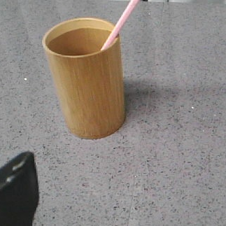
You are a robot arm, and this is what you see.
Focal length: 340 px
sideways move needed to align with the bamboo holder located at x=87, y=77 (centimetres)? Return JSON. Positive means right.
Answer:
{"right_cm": -7.0}
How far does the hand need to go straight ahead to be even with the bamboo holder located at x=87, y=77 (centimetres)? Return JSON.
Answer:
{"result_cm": 24.2}
